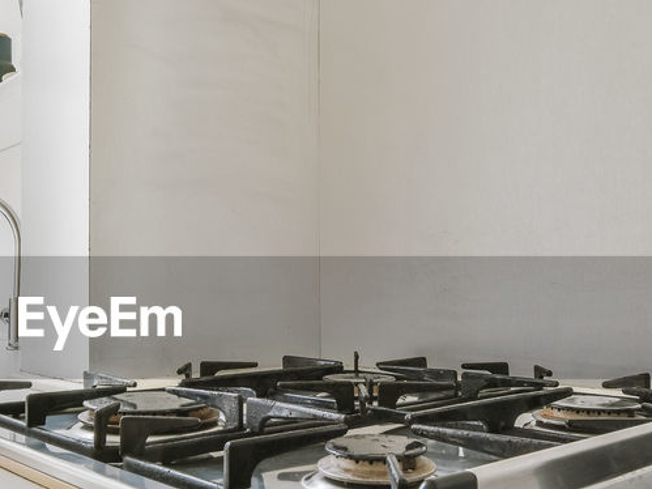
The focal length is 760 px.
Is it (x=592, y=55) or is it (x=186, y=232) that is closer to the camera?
(x=592, y=55)

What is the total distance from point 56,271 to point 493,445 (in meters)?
0.95

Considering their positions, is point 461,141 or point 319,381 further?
point 461,141

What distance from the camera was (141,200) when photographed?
122cm

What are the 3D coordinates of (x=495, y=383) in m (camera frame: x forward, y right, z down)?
(0.77, 0.16, 0.14)

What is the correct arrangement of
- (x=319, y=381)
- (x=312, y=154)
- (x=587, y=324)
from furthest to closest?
(x=312, y=154)
(x=587, y=324)
(x=319, y=381)

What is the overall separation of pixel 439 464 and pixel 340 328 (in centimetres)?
90

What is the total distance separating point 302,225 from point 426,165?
0.29 meters

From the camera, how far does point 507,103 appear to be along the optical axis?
3.67ft

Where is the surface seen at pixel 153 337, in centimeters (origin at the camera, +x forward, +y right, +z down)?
(122, -29, 16)

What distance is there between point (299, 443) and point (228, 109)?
947 millimetres

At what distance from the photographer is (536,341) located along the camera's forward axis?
1.06 m

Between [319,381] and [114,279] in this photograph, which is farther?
[114,279]

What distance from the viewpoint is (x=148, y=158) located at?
124 centimetres

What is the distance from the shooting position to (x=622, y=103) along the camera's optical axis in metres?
1.01

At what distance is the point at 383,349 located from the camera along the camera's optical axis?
1.28 meters

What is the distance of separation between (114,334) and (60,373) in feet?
0.44

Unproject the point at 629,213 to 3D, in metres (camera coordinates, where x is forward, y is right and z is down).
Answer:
(0.99, 0.36, -0.03)

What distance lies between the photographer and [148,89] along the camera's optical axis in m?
1.25

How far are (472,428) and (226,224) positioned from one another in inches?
31.8

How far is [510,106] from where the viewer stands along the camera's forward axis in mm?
1116

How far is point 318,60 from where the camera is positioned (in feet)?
4.85

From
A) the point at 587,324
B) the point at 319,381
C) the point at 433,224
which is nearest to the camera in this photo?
the point at 319,381
